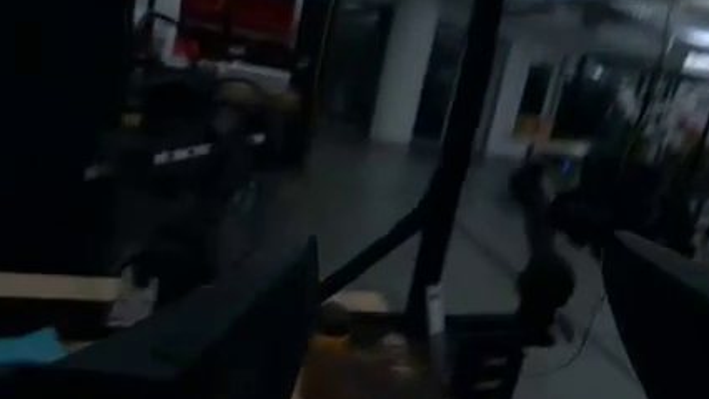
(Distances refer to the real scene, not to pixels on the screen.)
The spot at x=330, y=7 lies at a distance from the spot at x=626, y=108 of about 113.3 inches.
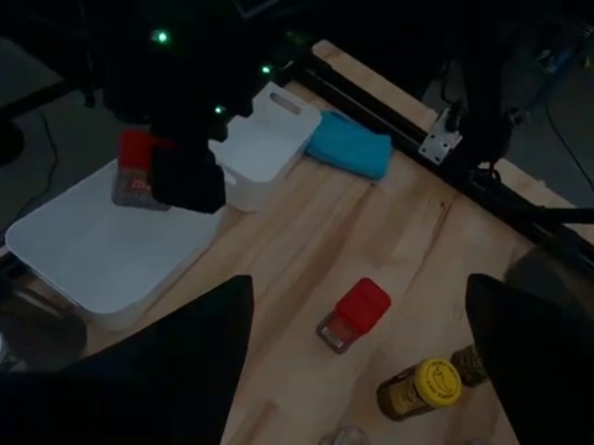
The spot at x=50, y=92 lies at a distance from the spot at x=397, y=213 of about 62.9 inches.
